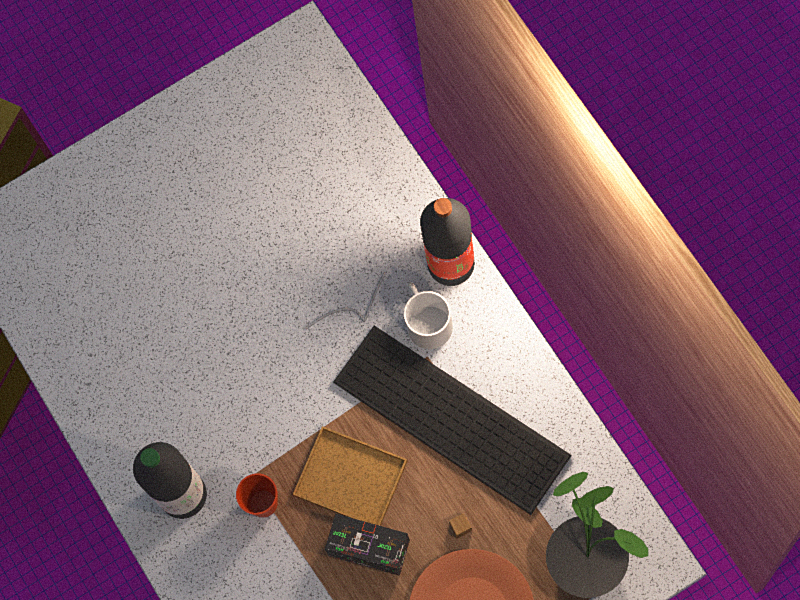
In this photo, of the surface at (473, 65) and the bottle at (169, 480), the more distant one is the surface at (473, 65).
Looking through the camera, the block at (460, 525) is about 3.4 m away.
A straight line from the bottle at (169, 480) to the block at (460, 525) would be 0.5 m long.
